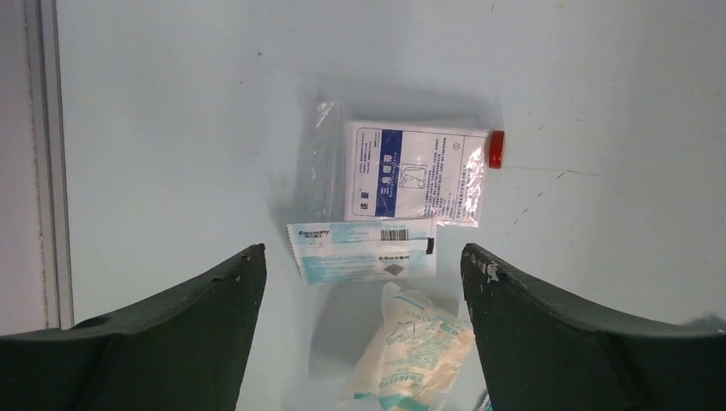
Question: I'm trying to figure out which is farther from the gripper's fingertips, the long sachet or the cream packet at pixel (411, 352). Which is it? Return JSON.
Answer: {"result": "cream packet"}

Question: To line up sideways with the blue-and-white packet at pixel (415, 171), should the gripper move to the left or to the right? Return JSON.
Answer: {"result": "right"}

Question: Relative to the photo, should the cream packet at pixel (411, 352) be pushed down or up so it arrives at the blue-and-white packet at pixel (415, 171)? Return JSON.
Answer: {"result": "up"}

